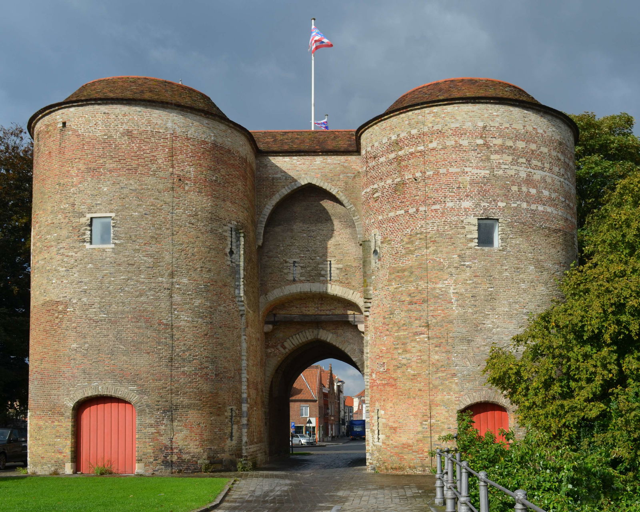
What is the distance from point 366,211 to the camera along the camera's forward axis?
2419 centimetres

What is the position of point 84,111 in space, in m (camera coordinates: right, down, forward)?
(-6.93, -4.26, 21.97)

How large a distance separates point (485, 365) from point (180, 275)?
902 cm

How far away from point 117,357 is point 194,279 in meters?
3.14

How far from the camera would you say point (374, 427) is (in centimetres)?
2238

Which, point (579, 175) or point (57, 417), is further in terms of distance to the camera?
point (579, 175)

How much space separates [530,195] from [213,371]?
10689 mm

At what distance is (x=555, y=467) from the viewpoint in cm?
1171

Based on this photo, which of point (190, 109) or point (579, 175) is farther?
point (579, 175)

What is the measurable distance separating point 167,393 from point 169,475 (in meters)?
2.20

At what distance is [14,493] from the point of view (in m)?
15.5

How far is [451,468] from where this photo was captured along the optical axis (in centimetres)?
1246

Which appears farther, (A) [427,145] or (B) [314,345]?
(B) [314,345]

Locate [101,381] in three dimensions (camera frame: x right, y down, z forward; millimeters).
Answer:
(-5967, 3423, 20359)

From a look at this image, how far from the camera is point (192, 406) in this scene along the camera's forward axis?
21.0 m

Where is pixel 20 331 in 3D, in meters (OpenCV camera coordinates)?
(-11.70, 2.96, 29.16)

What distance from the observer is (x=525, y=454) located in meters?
12.7

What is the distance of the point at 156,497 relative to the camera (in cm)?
1488

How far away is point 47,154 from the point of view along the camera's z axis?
22391 millimetres

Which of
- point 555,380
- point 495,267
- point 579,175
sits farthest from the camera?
point 579,175

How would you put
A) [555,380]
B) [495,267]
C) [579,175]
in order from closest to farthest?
[555,380]
[495,267]
[579,175]

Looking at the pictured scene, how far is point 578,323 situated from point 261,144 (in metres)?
13.4

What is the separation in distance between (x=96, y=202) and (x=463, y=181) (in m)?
10.7
